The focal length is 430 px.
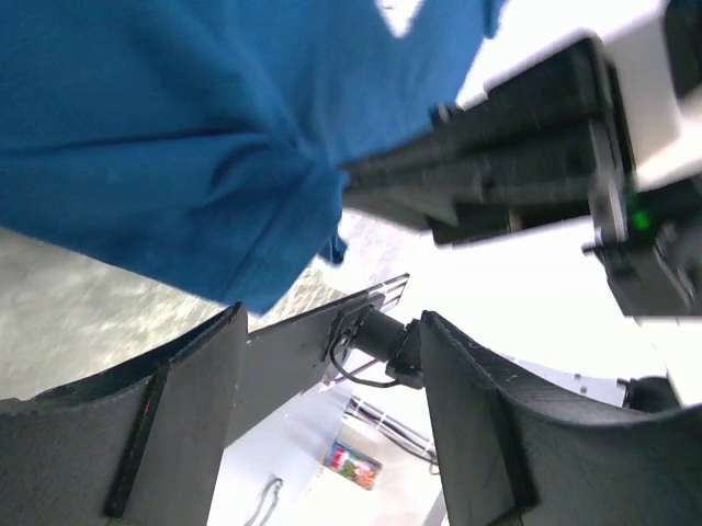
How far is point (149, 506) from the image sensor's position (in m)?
0.081

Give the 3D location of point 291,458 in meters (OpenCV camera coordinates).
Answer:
(-0.089, 0.295, 0.653)

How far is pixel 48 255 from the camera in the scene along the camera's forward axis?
0.512ft

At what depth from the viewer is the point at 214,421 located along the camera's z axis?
0.383 ft

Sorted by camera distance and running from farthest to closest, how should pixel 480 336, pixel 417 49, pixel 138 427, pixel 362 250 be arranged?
pixel 480 336, pixel 362 250, pixel 417 49, pixel 138 427

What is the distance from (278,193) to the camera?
7.27 inches

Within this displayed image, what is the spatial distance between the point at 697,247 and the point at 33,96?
0.992 feet

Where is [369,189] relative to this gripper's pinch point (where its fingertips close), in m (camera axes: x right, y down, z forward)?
(0.014, -0.051, 0.038)

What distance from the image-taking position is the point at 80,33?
0.424 ft

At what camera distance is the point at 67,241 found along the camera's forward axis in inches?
6.01

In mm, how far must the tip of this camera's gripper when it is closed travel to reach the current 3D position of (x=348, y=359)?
490

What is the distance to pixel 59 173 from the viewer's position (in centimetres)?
14.0

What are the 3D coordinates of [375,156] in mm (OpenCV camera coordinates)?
(11, -48, 187)

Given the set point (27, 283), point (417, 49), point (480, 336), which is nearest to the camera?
point (27, 283)

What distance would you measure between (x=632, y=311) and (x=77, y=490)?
29.4cm

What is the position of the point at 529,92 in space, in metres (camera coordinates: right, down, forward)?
(0.070, -0.067, 0.165)

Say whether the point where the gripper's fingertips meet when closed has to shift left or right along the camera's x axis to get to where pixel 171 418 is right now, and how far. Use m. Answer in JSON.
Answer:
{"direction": "left", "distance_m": 0.031}

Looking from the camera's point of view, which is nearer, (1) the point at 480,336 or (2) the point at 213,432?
(2) the point at 213,432

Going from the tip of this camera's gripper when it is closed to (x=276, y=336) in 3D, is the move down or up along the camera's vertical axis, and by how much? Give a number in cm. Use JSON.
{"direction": "down", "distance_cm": 4.7}

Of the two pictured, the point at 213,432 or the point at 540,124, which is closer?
the point at 213,432

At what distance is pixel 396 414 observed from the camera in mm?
894

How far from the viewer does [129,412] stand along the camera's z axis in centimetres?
7.2

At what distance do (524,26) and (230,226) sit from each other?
0.816 m

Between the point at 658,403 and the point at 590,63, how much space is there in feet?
1.285

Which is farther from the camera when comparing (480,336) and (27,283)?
(480,336)

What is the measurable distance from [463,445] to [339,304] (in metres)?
0.429
